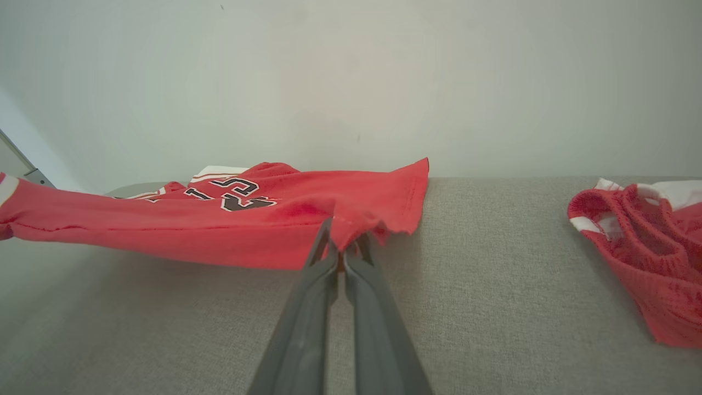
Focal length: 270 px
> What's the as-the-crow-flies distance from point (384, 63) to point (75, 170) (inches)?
42.7 in
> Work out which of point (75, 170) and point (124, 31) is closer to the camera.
Point (124, 31)
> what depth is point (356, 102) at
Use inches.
18.3 in
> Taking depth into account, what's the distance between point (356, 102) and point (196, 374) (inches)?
17.2 in
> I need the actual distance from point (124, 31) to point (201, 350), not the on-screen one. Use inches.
26.5 in
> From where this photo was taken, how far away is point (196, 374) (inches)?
7.2 in
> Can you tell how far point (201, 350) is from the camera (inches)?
7.8 in
